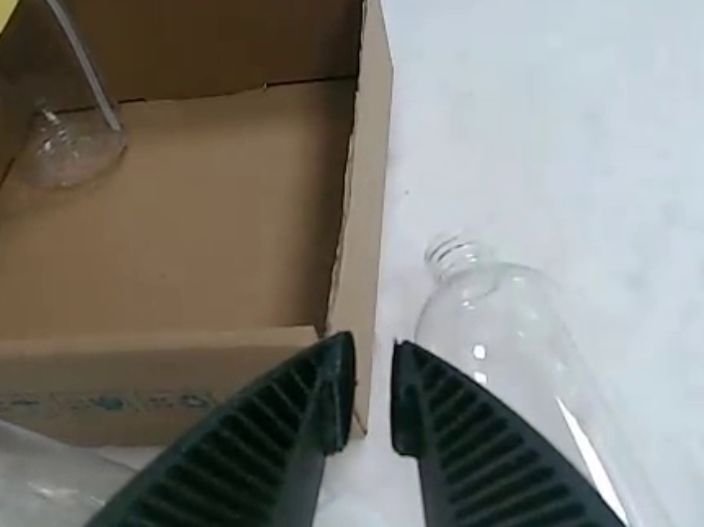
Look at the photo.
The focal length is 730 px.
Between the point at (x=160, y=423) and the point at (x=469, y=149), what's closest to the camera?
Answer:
The point at (x=160, y=423).
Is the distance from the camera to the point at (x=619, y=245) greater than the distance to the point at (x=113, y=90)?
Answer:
No.
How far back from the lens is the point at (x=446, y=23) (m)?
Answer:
Approx. 0.360 m.
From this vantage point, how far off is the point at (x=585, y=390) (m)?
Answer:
Approx. 0.222 m.
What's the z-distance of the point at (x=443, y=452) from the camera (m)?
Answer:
Approx. 0.110 m.
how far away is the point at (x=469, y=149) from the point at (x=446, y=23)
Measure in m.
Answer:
Approx. 0.092 m.
